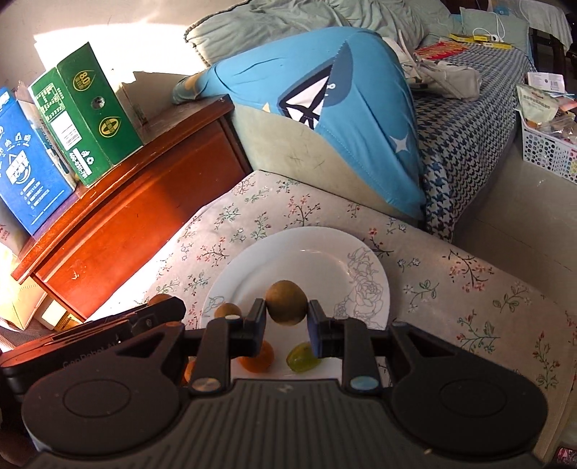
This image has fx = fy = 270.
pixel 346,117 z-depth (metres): 0.248
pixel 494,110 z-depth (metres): 0.449
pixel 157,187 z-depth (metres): 0.406
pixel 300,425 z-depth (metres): 0.044
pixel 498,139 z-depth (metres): 0.500
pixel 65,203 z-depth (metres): 0.362
